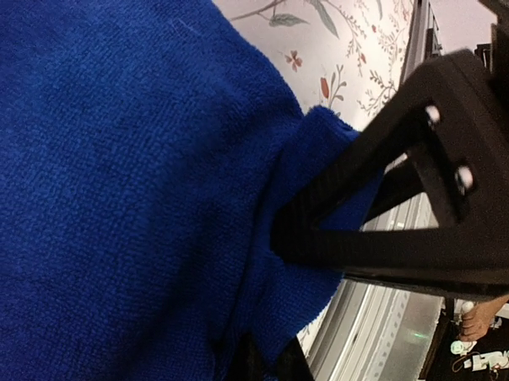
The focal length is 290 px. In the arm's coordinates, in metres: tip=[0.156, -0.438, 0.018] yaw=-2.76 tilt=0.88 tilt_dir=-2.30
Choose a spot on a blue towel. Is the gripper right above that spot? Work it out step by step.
Blue towel: pixel (158, 142)
Spot straight below the gripper: (251, 334)
Gap right in the image: about -0.032 m
Gap up in the image: about 0.069 m
Image right, in the arm's axes = (cos(yaw), sin(yaw)) = (cos(-2.76), sin(-2.76)) = (-0.928, -0.372)
Image up, in the arm's axes = (-sin(yaw), cos(yaw)) = (0.372, -0.928)
Move = gap right * image right + gap up * image up = -0.032 * (-0.928, -0.372) + 0.069 * (0.372, -0.928) = (0.055, -0.052) m
Target = tip + move = (0.156, -0.438) + (0.055, -0.052) = (0.211, -0.490) m
Length of the move = sqrt(0.055^2 + (-0.052)^2) = 0.076 m
Lined up (within 0.02 m)? 0.076 >= 0.02, so no
